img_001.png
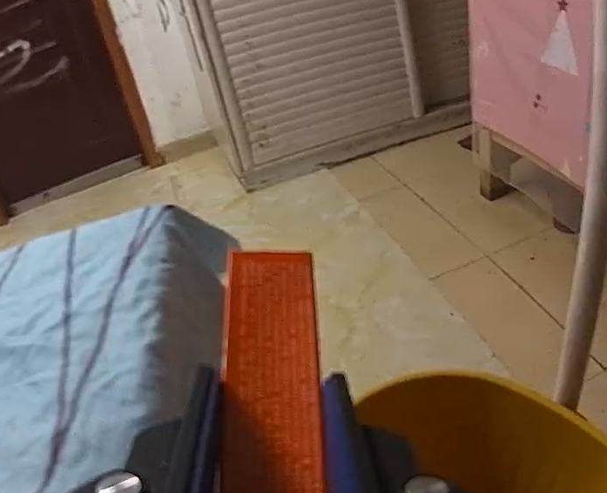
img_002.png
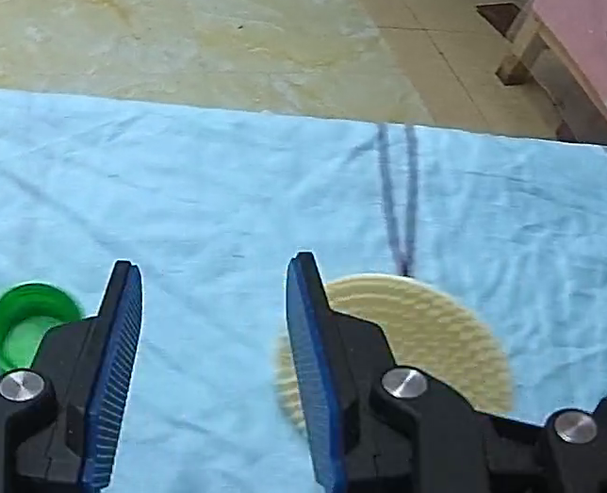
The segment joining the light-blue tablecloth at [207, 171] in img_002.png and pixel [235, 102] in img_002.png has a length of 46.3 inches.
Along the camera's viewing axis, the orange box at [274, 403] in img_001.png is 4.6 inches out.
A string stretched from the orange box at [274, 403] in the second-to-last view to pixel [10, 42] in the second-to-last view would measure 98.7 inches.
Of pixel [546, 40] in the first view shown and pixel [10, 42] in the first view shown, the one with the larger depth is pixel [10, 42] in the first view shown.
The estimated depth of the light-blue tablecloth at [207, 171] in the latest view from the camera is 9.1 inches.
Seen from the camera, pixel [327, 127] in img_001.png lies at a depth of 79.4 inches.
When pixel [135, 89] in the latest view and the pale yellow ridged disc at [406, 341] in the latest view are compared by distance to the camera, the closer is the pale yellow ridged disc at [406, 341] in the latest view.
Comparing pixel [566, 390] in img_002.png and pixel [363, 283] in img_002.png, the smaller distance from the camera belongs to pixel [363, 283] in img_002.png.
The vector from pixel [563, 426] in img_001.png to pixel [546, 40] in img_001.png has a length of 45.1 inches.
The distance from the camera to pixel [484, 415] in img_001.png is 13.0 inches.
